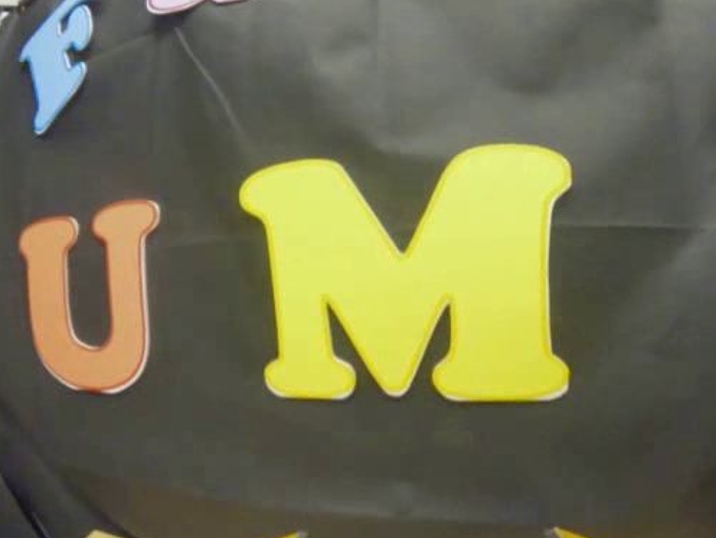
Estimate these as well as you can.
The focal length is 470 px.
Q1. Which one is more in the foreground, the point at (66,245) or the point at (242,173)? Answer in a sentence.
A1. In this photo, of the point at (66,245) and the point at (242,173), the one closer to the camera is the point at (242,173).

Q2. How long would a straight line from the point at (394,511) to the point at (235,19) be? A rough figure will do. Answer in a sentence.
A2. Taking depth into account, the point at (394,511) and the point at (235,19) are 30 inches apart.

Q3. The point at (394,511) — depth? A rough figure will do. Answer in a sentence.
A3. From the viewpoint of this photo, the point at (394,511) is 19 inches away.

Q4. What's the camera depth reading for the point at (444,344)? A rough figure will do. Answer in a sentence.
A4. The point at (444,344) lies at roughly 18 inches from the camera.

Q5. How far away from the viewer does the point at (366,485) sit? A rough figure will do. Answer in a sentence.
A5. The point at (366,485) appears at a camera distance of 20 inches.

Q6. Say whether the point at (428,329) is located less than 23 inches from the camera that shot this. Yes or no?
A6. yes

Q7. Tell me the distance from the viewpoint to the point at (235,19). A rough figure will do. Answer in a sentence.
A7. Measured from the camera, the point at (235,19) is 20 inches away.

